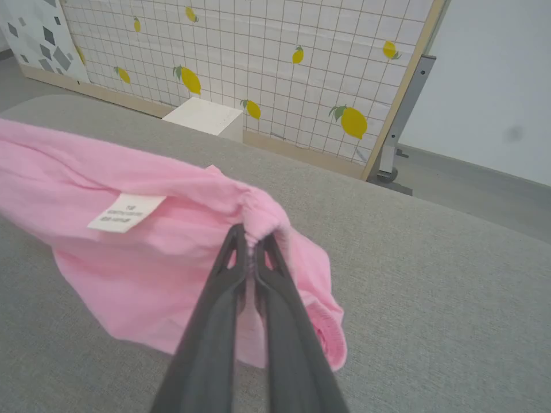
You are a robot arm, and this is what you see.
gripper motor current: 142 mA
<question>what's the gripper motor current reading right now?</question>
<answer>the gripper motor current is 142 mA.</answer>
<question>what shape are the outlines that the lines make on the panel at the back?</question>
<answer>the lines form a grid of small squares.</answer>
<question>Which sits closer to the camera, the spot at (464,362) or the tag at (127,213), in this frame? Reply in plain English.</question>
<answer>the tag at (127,213)</answer>
<question>What's the z-distance of the spot at (25,24) from the camera? Reply in plain English.</question>
<answer>Looks like 1.105m.</answer>
<question>camera to the spot at (456,225) distance pls
Reply in plain English.</question>
<answer>Close to 0.416m.</answer>
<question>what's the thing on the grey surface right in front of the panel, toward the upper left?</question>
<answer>a white box or block</answer>
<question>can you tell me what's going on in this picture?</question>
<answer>a dark gripper is pinching a piece of pink fabric with a label on it above a grey surface, with a lemon-patterned panel behind.</answer>
<question>For the spot at (332,189) and the spot at (259,221), whose distance to the camera is larger? Reply in plain English.</question>
<answer>I'd go with the spot at (332,189).</answer>
